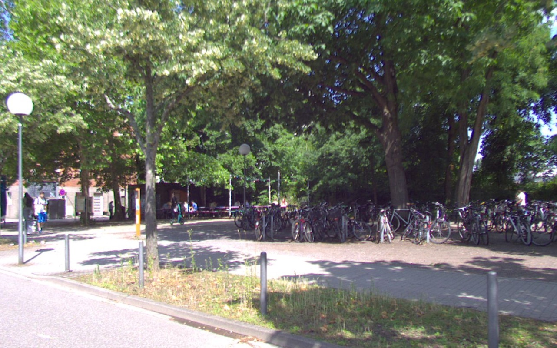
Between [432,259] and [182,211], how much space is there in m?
24.8

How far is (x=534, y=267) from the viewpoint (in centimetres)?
834

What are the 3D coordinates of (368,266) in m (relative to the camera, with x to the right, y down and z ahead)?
(1.80, 1.81, 8.75)

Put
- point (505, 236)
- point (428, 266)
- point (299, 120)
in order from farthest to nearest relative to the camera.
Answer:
1. point (299, 120)
2. point (505, 236)
3. point (428, 266)

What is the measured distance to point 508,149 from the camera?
107ft

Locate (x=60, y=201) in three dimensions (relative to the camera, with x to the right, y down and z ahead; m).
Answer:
(-20.81, 2.51, 40.23)

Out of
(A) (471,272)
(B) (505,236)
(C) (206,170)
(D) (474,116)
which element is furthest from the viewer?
(C) (206,170)

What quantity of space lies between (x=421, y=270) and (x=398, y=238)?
19.3 feet

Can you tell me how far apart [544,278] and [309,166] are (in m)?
28.1

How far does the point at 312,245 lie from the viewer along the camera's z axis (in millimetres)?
12596

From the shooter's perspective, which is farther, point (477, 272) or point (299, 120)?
point (299, 120)

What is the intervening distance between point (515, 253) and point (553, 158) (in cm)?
2668

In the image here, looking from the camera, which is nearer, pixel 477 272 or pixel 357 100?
pixel 477 272

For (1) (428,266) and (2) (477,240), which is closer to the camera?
(1) (428,266)

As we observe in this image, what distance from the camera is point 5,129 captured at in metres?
12.3

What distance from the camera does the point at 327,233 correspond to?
45.1 feet

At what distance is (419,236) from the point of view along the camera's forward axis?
1290 cm

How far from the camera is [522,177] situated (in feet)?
101

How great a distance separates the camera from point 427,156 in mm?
27392

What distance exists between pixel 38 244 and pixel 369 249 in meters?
10.6

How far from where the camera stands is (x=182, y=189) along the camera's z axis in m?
39.0

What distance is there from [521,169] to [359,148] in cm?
1860

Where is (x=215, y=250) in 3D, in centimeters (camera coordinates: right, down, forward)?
(-172, 202, 1158)
